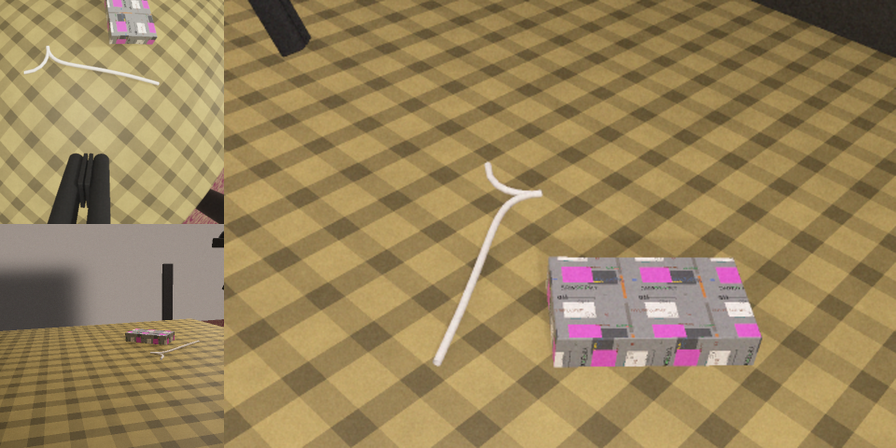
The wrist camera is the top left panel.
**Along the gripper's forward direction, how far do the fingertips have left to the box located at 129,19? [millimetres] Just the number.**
230

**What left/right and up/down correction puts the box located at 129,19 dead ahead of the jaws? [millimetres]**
right 53 and up 137

